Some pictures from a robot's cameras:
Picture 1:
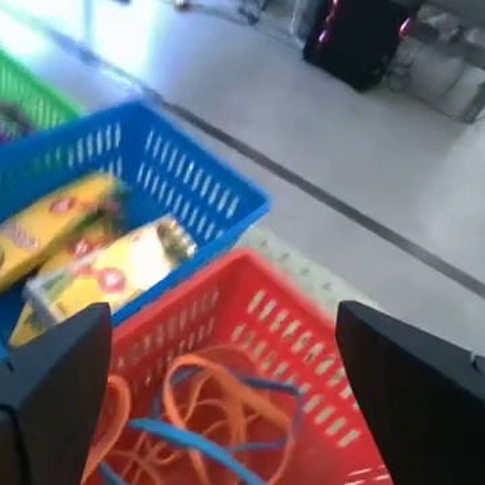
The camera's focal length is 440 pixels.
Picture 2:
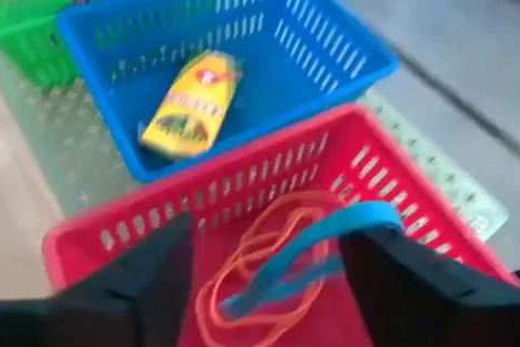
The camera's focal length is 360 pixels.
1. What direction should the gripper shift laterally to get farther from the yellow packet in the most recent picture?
right
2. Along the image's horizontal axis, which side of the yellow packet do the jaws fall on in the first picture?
right
